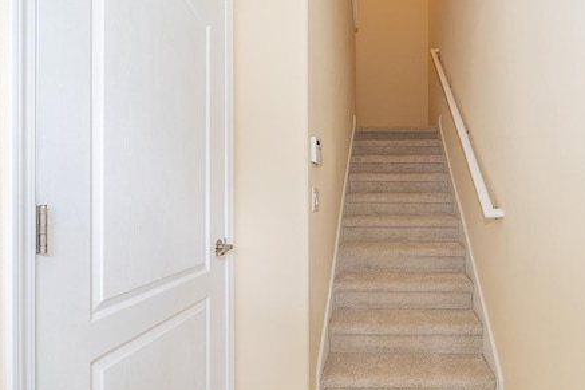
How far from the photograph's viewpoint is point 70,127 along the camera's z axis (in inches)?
35.2

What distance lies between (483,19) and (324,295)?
177 centimetres

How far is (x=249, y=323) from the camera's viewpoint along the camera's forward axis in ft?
5.52

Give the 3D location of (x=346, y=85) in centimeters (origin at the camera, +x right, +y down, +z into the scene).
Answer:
(50, -98, 323)

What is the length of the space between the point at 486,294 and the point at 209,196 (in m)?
1.50

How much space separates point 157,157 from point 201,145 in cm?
27

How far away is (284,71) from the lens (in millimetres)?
1659

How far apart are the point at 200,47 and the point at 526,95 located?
4.16 feet

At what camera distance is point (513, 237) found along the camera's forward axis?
1.45m

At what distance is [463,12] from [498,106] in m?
1.15

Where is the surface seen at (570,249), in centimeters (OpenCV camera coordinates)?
(84, 17, 99)

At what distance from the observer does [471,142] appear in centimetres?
214

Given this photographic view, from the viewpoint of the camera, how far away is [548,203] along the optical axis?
3.71 feet

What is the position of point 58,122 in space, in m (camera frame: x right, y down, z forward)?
(-0.49, -0.15, 0.87)

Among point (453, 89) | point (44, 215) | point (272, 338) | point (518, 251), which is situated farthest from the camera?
point (453, 89)

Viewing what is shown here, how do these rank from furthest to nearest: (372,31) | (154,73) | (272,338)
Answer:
(372,31), (272,338), (154,73)

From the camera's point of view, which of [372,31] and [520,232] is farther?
[372,31]

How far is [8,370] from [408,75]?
182 inches

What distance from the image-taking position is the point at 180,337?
1.30m

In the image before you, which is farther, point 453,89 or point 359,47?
point 359,47

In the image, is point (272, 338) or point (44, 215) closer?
point (44, 215)

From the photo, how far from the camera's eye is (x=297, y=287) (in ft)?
5.38

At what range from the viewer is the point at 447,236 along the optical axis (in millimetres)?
2505
